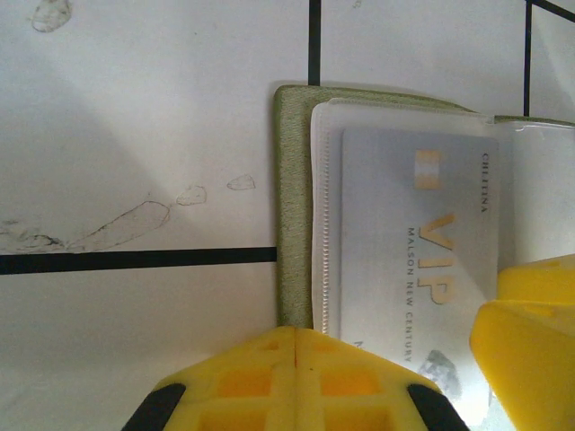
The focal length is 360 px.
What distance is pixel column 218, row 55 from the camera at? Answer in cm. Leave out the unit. 8.8
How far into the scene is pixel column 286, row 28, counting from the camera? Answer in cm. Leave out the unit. 9.6
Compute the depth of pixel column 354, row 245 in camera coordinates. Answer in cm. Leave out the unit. 9.4
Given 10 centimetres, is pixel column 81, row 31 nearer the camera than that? yes
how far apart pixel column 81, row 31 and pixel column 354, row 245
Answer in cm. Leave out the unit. 8.0
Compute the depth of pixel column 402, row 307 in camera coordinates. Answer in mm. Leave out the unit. 98
